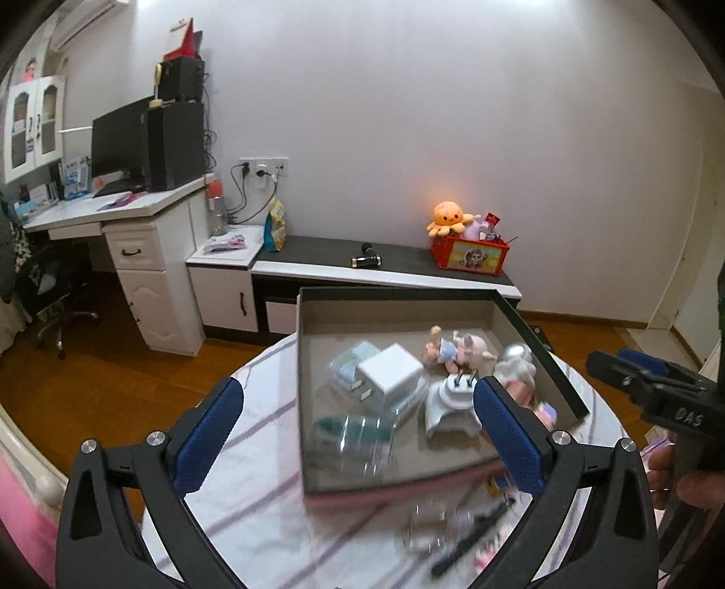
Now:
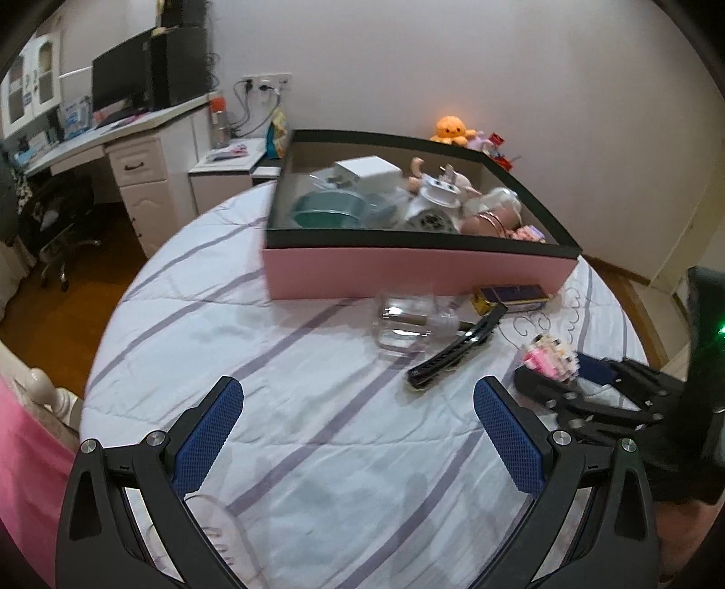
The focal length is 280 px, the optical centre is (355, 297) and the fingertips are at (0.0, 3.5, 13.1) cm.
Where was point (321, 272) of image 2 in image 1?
[355, 501]
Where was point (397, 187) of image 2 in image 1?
[418, 380]
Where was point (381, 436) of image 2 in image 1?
out of view
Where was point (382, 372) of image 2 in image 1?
[410, 566]
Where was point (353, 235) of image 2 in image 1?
[386, 484]
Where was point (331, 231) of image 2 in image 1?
[361, 483]
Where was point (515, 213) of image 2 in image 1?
[530, 385]
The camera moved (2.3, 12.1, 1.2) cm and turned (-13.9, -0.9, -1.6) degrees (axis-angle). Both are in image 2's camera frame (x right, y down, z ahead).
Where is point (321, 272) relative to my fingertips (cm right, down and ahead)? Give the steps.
In image 1: (355, 501)
Lens distortion: too large to triangulate
Depth: about 18.2 cm
Right of the camera = (x - centre x) * depth / focal length = (321 - 355) * 18.2 / 280 = -2.2 cm
Down from the camera = (y - centre y) * depth / focal length = (272 - 297) * 18.2 / 280 = -1.6 cm
From the fingertips = (right, down, depth) - fingertips = (-2.2, -1.6, 18.2) - (0.0, 3.5, 13.1) = (-2.2, -5.1, 5.1) cm
Would the fingertips close on that exact spot? no
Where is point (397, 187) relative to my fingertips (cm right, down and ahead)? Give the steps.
In image 1: (418, 380)
Lens distortion: too large to triangulate
Depth: about 24.8 cm
Right of the camera: about 3.9 cm
Down from the camera: about -10.4 cm
From the fingertips = (right, down, depth) - fingertips = (3.9, -10.4, 24.8) - (0.0, 3.5, 13.1) = (3.9, -13.9, 11.7) cm
Would the fingertips close on that exact spot? no
